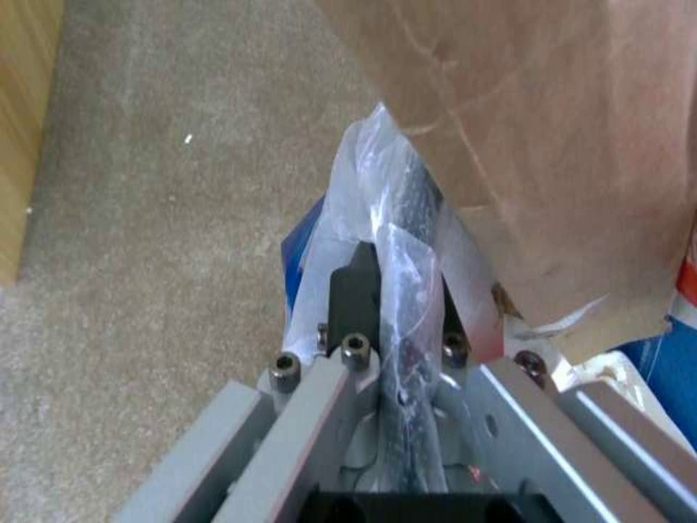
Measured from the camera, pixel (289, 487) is 6.2cm away.
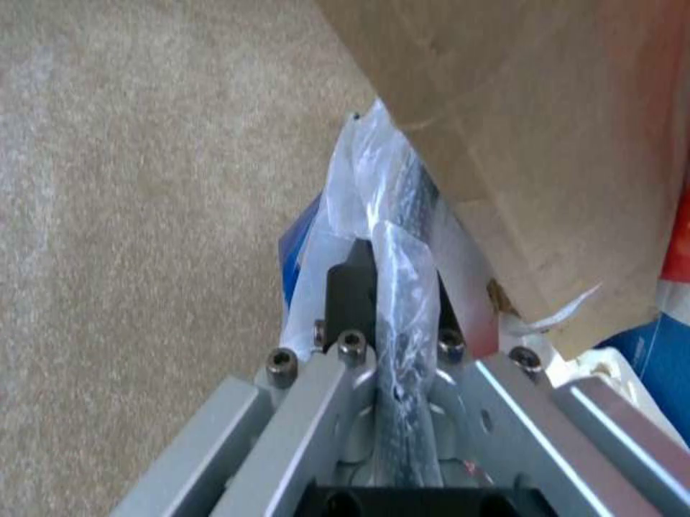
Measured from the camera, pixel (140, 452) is 35.1cm away.
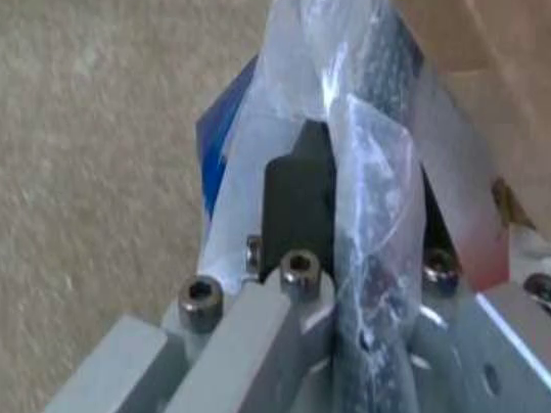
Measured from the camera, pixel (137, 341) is 8.4cm away.
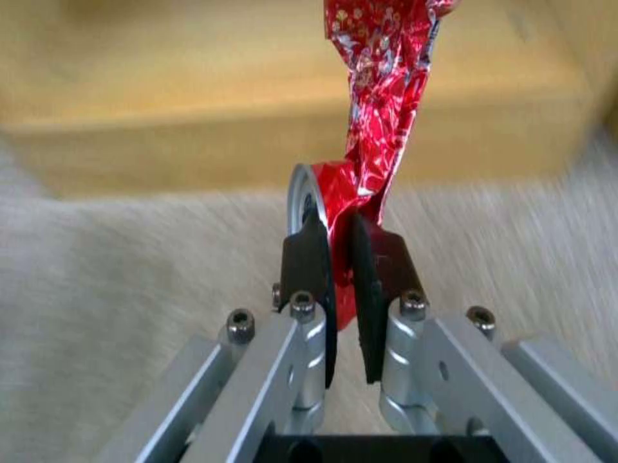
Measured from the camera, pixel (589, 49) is 28.5cm away.
